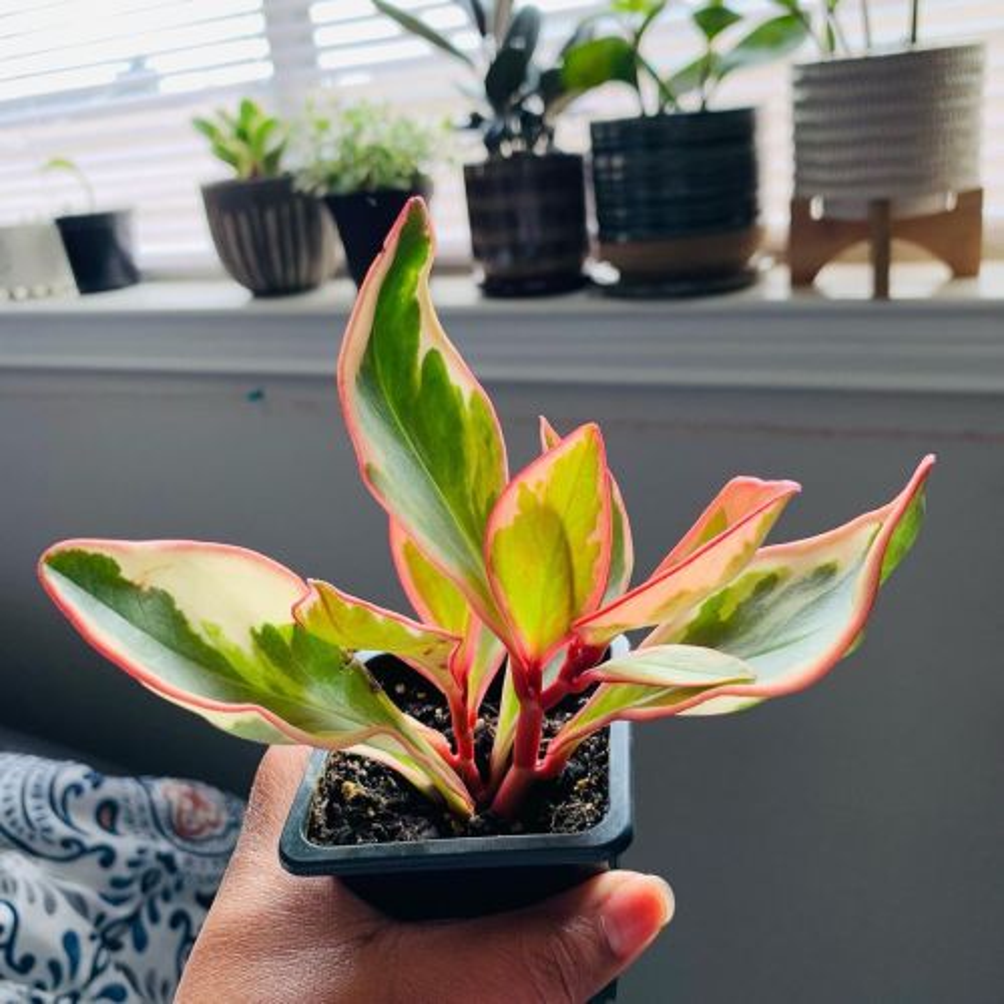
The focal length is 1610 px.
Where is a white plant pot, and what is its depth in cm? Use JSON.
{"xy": [888, 129], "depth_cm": 121.8}
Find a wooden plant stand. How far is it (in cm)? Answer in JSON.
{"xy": [880, 235], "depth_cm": 126.1}
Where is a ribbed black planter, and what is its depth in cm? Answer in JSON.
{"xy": [677, 201], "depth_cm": 131.7}
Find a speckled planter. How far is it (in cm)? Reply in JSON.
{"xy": [270, 235], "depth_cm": 159.5}
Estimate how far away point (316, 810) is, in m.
0.945
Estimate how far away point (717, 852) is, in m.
1.523
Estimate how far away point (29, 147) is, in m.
1.976
